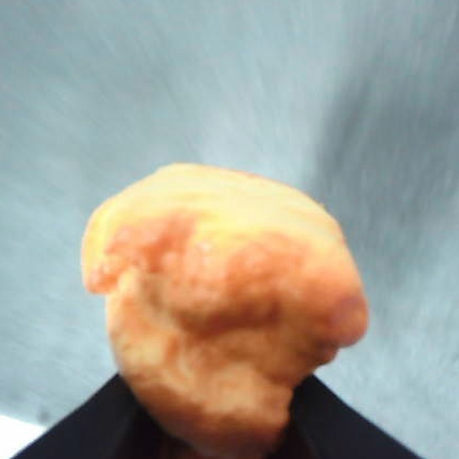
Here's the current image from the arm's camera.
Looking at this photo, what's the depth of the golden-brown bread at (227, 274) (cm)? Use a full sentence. The golden-brown bread at (227, 274) is at a depth of 7.3 centimetres.
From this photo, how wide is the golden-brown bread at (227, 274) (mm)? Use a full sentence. The physical width of the golden-brown bread at (227, 274) comes out to 45 millimetres.
